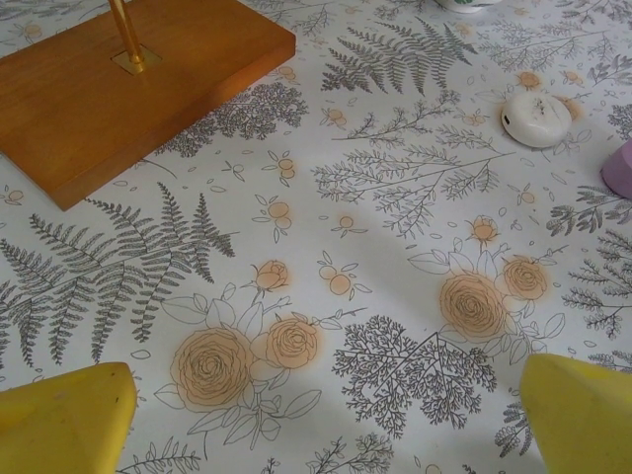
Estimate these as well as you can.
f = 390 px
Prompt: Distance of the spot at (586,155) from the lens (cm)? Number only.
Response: 29.5

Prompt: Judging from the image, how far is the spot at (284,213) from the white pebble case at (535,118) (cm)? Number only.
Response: 19.7

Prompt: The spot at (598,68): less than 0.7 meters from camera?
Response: Yes

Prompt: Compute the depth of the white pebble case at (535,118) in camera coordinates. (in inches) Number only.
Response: 11.0

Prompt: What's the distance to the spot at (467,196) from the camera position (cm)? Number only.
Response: 26.3

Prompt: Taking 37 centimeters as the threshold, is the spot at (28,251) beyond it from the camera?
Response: No

